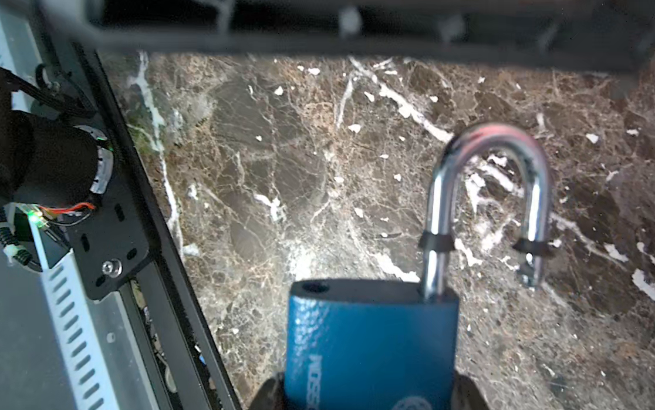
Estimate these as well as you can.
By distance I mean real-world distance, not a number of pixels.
point (452, 155) → point (246, 284) length: 0.227 m
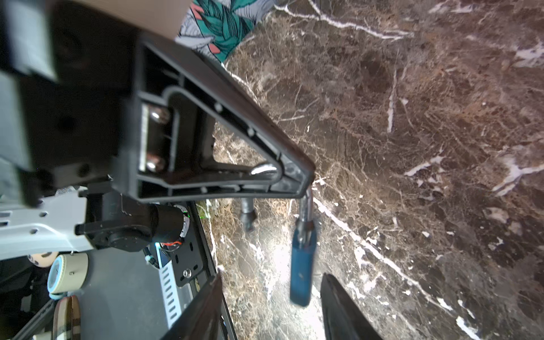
point (213, 240) → point (403, 27) length: 0.418 m
